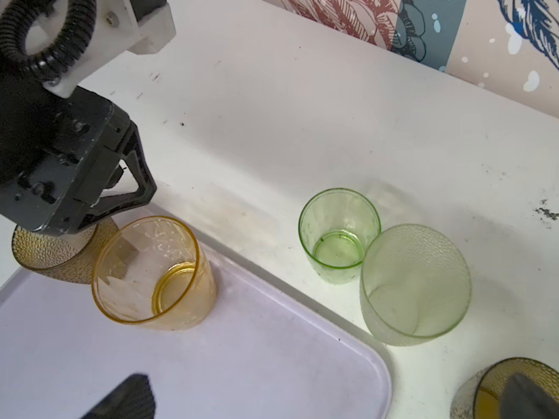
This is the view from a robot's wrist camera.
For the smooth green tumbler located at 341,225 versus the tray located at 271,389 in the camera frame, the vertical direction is up.
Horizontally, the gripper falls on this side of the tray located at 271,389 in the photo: right
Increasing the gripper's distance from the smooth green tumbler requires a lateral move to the left.
